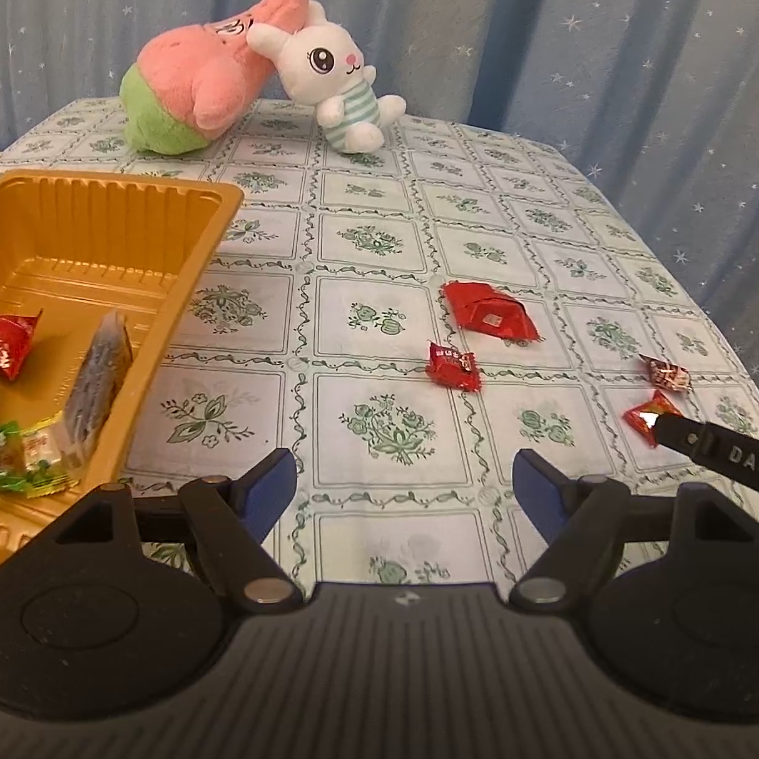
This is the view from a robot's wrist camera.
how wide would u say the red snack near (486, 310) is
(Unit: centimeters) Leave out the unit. 3.1
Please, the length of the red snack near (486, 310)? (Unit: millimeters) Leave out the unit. 65
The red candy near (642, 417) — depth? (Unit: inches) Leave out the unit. 11.4
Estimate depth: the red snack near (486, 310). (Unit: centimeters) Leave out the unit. 31.8
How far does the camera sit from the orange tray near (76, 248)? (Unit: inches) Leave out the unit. 10.9
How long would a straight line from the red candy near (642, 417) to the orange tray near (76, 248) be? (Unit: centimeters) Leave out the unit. 42.5
